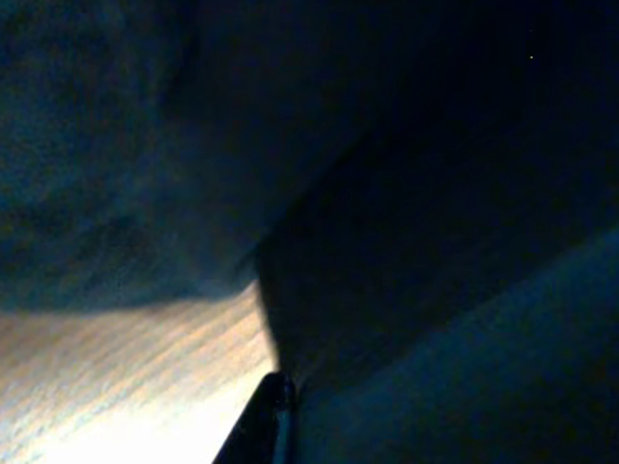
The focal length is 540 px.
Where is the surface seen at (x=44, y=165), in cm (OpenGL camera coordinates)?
(-8.7, 2.2, -17.3)

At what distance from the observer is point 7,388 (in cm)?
15.8

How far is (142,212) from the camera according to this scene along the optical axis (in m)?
0.180

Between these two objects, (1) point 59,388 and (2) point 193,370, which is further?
(2) point 193,370

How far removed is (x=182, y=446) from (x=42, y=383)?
0.049 m

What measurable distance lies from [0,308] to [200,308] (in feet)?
0.207

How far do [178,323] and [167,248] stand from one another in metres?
0.027

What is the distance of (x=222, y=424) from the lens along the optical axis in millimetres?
186

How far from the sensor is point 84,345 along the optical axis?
0.561ft

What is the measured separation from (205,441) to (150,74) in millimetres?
127

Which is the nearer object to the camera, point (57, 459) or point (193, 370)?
point (57, 459)

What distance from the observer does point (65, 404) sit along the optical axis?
0.540 ft

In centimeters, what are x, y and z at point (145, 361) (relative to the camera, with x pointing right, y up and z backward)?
(-5.4, -4.3, -17.9)

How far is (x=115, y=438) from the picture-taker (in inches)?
6.66

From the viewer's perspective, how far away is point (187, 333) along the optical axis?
18.7 centimetres

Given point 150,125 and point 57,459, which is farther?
point 150,125

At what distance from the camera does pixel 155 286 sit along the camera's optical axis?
18.3cm

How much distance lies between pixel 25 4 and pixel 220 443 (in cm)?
16.4

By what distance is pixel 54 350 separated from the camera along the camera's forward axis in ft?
0.546

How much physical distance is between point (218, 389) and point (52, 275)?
0.067 meters

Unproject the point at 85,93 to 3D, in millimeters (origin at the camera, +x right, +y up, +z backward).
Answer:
(-77, 47, -180)
